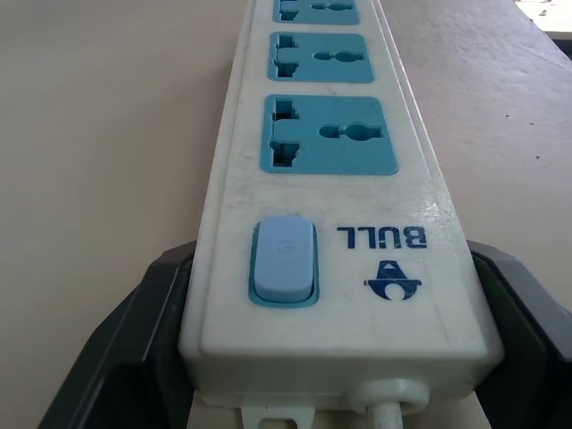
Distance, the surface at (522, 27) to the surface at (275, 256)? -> Roughly 24.3 cm.
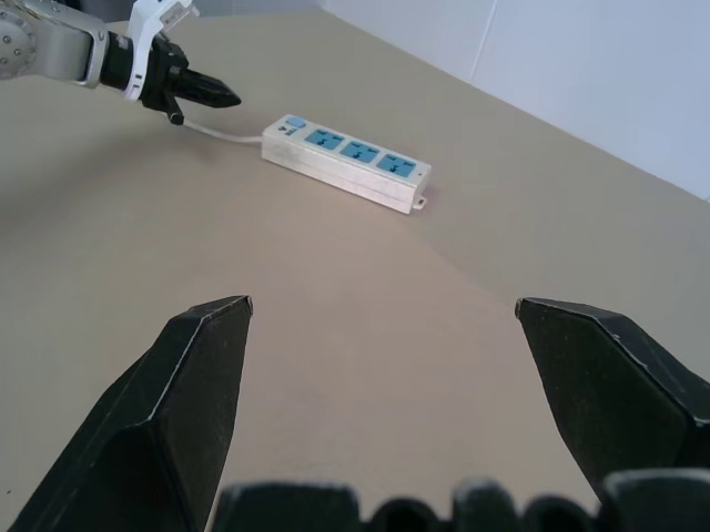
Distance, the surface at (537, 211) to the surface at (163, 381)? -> Roughly 50.3 cm.
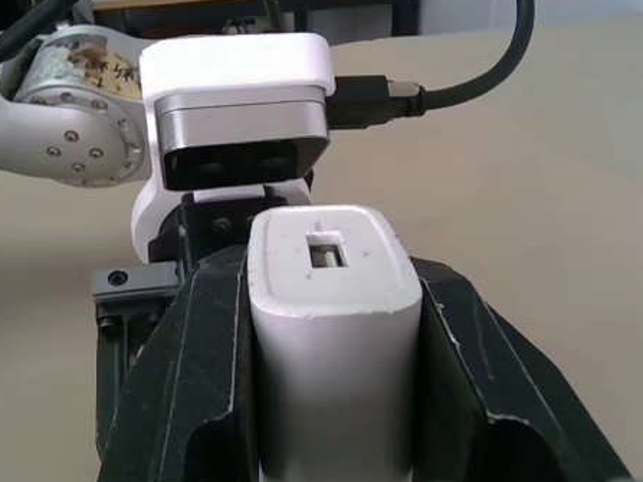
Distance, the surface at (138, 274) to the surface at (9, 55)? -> Roughly 6.9 cm.
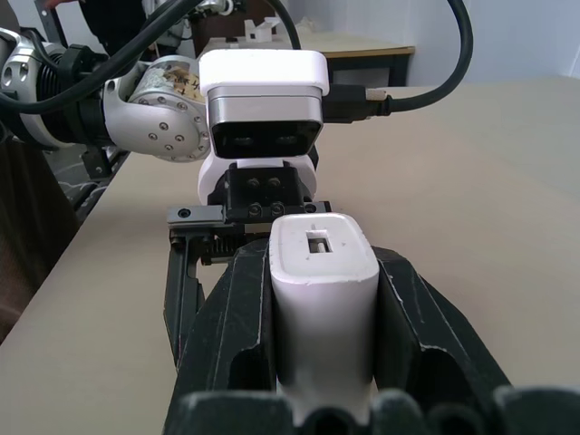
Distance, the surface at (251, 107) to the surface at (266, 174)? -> Roughly 4.8 cm.
